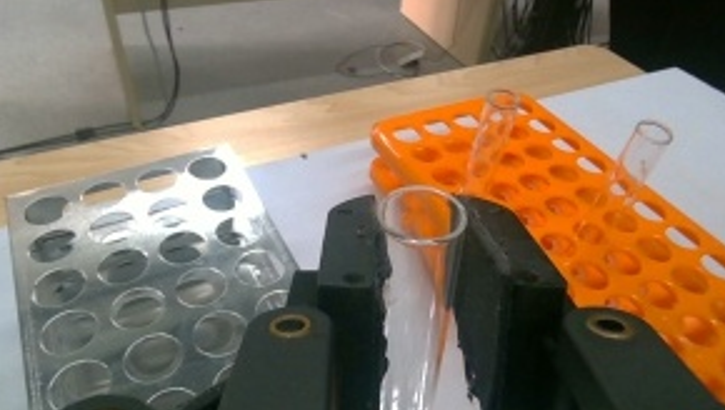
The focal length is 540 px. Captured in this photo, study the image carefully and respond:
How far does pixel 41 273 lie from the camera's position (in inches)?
7.98

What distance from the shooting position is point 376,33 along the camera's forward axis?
2196 mm

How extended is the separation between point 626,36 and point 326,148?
126.3 centimetres

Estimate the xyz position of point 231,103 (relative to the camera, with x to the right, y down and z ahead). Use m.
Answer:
(-0.413, -0.317, 1.720)

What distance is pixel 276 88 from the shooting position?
1.813 meters

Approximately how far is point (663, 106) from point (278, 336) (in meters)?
0.511

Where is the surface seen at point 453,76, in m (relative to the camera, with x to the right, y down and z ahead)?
(0.090, -0.126, 0.542)

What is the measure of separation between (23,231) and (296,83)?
168.5cm

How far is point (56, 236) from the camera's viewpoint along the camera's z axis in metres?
0.218

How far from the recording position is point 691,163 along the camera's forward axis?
419mm

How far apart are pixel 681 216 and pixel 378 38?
199.2cm

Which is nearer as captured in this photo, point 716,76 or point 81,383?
point 81,383

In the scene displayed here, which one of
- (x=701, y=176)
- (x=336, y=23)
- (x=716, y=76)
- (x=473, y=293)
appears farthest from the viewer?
(x=336, y=23)

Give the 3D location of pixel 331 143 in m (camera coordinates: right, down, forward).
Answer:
(-0.025, -0.049, 0.437)

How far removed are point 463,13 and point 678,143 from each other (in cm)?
157.8

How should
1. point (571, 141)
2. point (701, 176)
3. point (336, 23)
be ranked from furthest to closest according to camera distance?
point (336, 23) > point (701, 176) > point (571, 141)

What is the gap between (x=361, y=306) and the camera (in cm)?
7.9

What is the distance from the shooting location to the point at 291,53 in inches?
79.64

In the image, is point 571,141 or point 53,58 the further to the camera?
point 53,58

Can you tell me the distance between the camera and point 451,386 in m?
0.259

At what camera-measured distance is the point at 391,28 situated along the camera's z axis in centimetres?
224.6

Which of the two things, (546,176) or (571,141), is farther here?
(571,141)

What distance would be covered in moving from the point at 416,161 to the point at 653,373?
0.255m
